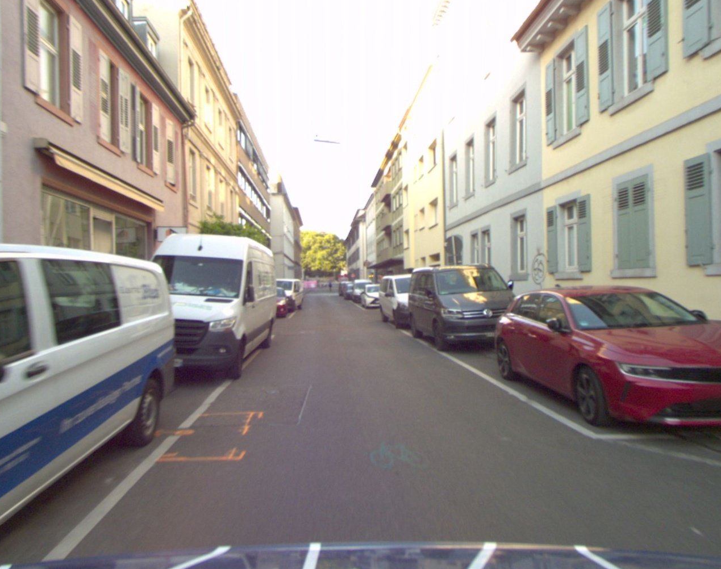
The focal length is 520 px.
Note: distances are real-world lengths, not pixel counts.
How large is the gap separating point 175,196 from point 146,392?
1469 cm

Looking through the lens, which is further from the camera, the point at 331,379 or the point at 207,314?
the point at 331,379

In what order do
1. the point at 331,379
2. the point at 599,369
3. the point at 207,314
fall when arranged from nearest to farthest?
1. the point at 599,369
2. the point at 207,314
3. the point at 331,379

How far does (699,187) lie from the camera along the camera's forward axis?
8908mm

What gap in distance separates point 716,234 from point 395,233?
36.6 meters

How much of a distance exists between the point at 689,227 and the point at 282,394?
724 cm

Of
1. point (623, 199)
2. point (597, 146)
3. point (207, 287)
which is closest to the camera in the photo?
point (207, 287)

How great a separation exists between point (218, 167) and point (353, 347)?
53.8ft

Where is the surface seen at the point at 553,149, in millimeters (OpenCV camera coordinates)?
(5035, -3577, 14280)

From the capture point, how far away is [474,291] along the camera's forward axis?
13430 mm

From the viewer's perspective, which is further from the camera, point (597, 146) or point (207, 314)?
point (597, 146)

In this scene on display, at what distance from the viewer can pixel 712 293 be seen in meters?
8.74

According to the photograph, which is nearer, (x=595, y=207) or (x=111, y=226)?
(x=595, y=207)

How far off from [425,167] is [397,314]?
15.0 m

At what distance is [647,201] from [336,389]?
693cm

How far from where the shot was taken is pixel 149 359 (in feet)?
16.0

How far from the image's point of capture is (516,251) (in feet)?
56.6

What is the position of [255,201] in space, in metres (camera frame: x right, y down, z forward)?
(-8.72, -6.73, 41.60)

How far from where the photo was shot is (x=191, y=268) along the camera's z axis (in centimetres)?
898

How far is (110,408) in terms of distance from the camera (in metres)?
3.98

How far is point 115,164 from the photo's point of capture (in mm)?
12898

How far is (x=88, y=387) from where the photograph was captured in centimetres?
359

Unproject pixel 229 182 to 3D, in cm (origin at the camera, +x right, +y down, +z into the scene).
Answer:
(-763, -586, 2902)
